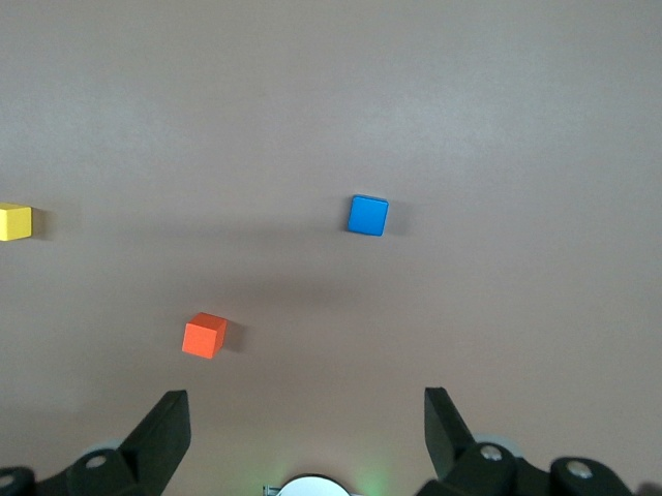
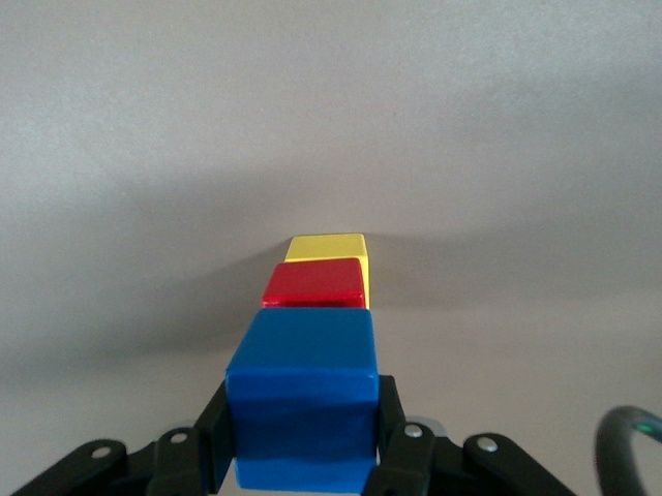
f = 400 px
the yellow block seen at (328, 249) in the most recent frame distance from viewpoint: 24.9 cm
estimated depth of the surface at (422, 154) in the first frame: 58.1 cm
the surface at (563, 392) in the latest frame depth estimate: 31.5 cm
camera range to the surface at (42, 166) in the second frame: 26.6 cm
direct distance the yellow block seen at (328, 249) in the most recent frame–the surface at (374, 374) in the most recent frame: 12.7 cm
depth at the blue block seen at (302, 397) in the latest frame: 13.1 cm
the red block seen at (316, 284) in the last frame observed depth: 19.7 cm
